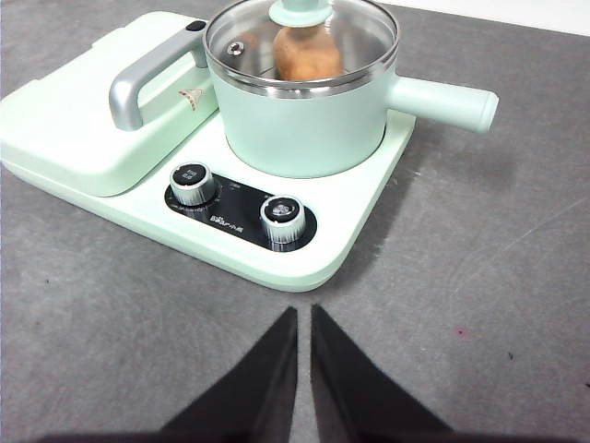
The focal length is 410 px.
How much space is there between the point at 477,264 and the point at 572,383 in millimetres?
109

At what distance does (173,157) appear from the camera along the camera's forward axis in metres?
0.379

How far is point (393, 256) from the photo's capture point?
36.7 cm

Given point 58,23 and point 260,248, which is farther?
point 58,23

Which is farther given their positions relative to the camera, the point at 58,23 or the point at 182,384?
the point at 58,23

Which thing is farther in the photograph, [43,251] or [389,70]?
[43,251]

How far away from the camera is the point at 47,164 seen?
1.136 ft

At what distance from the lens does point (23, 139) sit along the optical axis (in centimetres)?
35.4

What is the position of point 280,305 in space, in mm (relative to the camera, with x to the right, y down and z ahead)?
(-18, 70, 340)

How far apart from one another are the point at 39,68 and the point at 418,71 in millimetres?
535

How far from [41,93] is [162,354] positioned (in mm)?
278

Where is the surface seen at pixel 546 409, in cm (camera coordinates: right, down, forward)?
(16.5, 12.8, 28.1)

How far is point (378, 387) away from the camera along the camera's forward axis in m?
0.078

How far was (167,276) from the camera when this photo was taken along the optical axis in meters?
0.362

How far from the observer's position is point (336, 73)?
335 mm

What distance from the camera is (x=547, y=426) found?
27.4cm

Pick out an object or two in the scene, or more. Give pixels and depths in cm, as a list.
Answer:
- potato (306, 54): 33.5 cm

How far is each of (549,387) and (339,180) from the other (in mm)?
215
